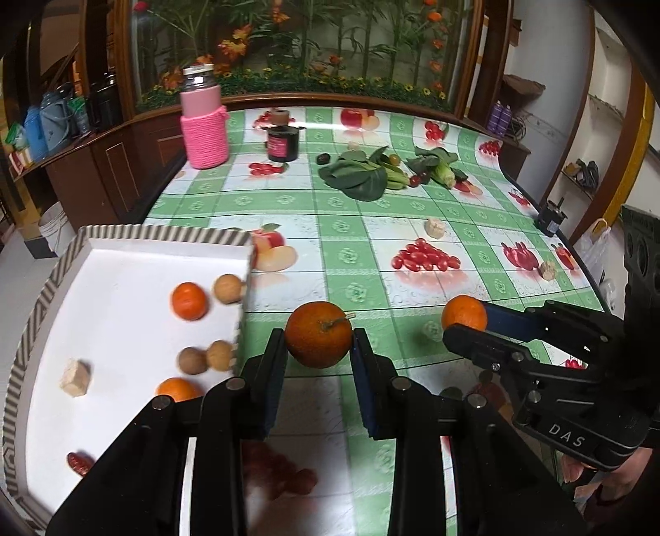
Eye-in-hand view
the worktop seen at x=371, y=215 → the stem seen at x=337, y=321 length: 249 millimeters.
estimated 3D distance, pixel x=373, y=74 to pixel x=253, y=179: 1161 millimeters.
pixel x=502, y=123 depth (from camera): 1032 millimeters.
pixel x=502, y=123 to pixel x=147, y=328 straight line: 1790 millimeters.
